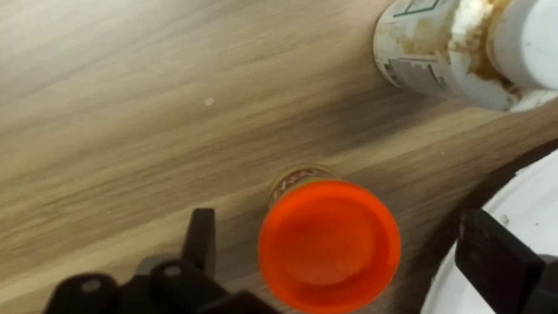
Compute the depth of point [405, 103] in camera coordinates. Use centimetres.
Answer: Approximately 21.0 cm
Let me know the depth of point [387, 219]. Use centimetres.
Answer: Approximately 16.3 cm
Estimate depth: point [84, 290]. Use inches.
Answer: Approximately 4.0 in
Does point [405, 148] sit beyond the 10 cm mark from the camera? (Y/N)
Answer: Y
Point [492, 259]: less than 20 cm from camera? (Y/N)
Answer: Y
